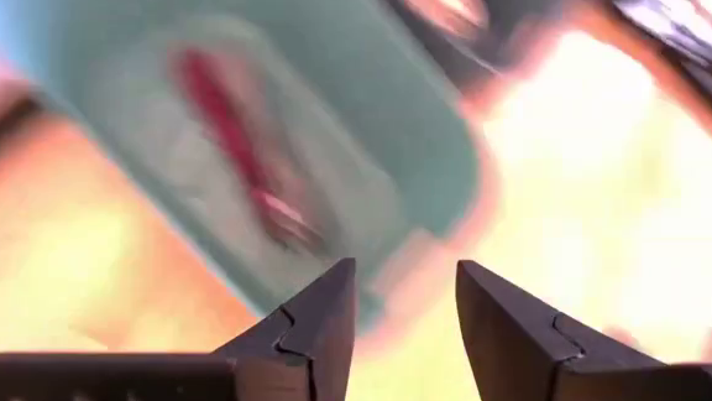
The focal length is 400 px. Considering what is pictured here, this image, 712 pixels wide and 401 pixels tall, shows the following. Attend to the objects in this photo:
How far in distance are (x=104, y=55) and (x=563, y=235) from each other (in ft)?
1.490

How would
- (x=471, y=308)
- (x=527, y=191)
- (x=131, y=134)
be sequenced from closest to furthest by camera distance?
1. (x=471, y=308)
2. (x=131, y=134)
3. (x=527, y=191)

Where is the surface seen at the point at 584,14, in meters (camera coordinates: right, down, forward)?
(0.299, -0.244, 0.514)

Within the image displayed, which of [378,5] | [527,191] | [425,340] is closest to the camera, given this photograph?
[378,5]

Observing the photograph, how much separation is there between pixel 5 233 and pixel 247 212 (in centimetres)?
15.7

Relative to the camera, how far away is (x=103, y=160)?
30.0cm

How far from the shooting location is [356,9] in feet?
0.858

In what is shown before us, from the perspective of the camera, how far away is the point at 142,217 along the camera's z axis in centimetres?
30.1

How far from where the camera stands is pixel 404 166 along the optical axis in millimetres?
328

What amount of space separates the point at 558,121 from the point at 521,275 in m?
0.191

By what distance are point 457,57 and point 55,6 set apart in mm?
250

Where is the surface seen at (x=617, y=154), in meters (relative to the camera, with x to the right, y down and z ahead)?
(0.324, -0.057, 0.483)

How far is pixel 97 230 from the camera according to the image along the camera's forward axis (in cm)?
29.0

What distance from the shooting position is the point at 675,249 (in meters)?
0.486

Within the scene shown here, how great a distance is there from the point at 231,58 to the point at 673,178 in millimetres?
556

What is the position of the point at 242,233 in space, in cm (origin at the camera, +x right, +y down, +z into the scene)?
(-9.0, 2.6, 32.1)

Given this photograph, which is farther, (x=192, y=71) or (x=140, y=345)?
(x=192, y=71)

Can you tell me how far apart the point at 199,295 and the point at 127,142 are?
0.127m

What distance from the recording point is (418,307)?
0.361 m

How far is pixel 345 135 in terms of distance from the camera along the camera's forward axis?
34.9cm

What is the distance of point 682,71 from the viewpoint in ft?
1.822

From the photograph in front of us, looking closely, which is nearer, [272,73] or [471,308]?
[471,308]
